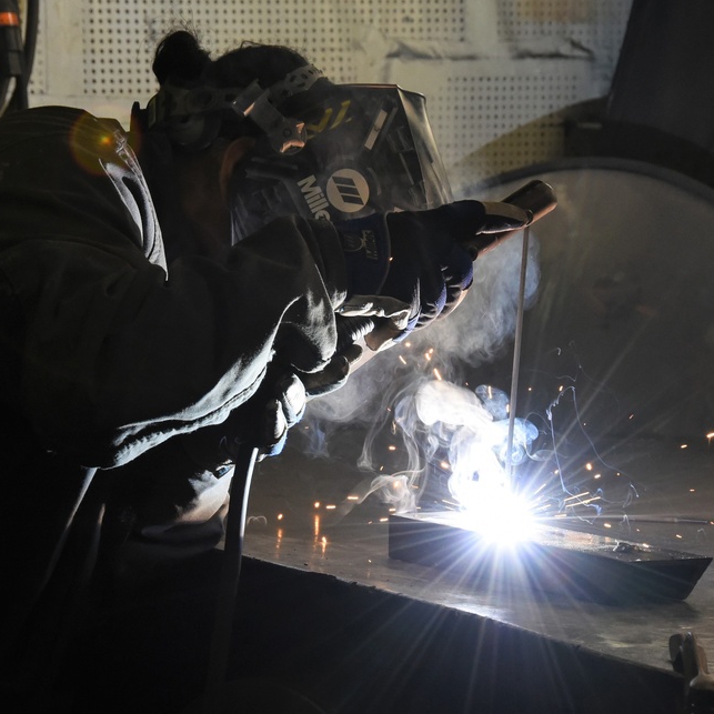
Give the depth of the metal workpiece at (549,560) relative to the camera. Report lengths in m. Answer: 1.712m
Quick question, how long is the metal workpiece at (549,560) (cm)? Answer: 30.2cm
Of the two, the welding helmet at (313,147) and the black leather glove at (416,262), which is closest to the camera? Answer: the black leather glove
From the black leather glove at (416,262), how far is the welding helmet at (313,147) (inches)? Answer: 11.9in
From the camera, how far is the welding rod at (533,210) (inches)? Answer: 73.1in
